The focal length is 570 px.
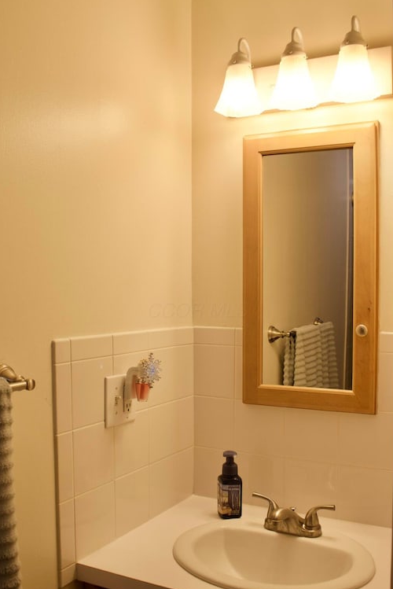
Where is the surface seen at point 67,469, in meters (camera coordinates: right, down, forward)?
(-0.30, 0.40, 1.31)

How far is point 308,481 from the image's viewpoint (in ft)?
5.48

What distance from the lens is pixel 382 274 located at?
62.4 inches

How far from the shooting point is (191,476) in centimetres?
185

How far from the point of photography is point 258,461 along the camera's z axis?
1.75 meters

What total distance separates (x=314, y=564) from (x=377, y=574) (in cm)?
19

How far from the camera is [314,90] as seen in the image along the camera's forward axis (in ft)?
5.45

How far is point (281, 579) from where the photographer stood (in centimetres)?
147

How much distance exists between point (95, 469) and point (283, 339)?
0.67 m

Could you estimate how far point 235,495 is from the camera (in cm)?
164

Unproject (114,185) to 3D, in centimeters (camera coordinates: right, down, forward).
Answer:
(-21, -28, 149)

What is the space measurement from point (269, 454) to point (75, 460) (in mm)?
653

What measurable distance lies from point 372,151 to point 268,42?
483 mm

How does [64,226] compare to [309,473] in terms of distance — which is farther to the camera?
[309,473]

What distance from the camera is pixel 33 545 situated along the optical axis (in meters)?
1.22

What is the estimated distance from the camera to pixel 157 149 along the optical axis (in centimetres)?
169

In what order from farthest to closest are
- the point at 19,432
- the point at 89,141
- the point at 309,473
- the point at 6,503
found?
the point at 309,473 > the point at 89,141 > the point at 19,432 > the point at 6,503

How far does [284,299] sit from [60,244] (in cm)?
72

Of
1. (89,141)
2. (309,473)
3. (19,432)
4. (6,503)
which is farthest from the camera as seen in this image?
(309,473)

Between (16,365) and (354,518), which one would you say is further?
(354,518)

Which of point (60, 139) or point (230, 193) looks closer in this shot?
point (60, 139)

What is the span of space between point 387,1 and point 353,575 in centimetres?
147

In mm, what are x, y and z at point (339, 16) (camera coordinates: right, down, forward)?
(405, -789, 1648)
